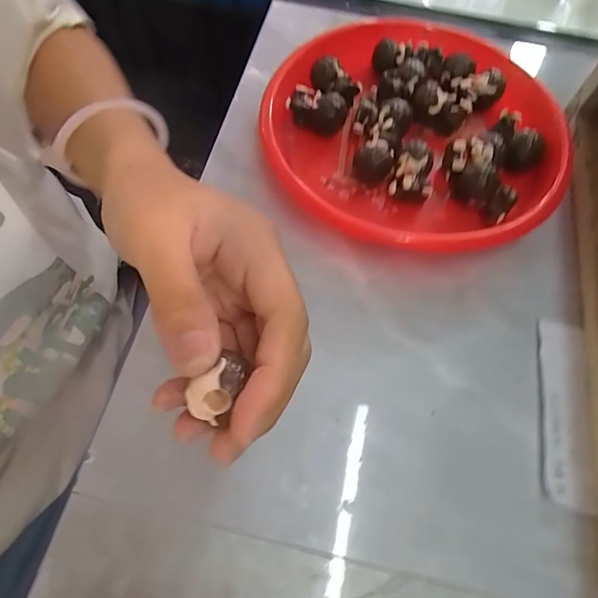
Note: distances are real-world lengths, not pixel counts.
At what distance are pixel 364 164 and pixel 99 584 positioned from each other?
265mm

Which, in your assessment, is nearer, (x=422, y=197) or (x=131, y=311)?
(x=422, y=197)

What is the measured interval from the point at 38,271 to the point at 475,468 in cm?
25.7

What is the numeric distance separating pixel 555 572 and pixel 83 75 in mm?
390

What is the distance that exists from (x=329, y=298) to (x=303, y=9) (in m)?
0.279

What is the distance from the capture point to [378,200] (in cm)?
27.2

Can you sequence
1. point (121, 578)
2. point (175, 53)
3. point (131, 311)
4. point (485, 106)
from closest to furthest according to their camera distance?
point (121, 578)
point (485, 106)
point (131, 311)
point (175, 53)

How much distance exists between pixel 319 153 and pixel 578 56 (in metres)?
0.263

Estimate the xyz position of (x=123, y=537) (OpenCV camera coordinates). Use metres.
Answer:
(-0.080, 0.109, 0.193)

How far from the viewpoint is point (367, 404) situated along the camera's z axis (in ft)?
0.726

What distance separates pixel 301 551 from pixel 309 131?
253 millimetres

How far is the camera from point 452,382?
0.748 feet

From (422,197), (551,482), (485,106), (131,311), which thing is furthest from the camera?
(131,311)

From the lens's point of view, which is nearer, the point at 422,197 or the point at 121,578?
the point at 121,578

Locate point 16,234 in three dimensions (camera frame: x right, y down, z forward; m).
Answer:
(-0.146, -0.034, 0.218)

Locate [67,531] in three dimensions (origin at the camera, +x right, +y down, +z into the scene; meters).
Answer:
(-0.106, 0.106, 0.192)

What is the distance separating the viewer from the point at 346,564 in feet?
0.629

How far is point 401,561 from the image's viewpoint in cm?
19.3

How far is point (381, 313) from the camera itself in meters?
0.246

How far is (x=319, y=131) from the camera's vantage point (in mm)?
291

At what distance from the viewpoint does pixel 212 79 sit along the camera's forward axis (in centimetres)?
101.7

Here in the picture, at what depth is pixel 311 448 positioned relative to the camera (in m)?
0.207

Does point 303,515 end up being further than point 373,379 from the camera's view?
No
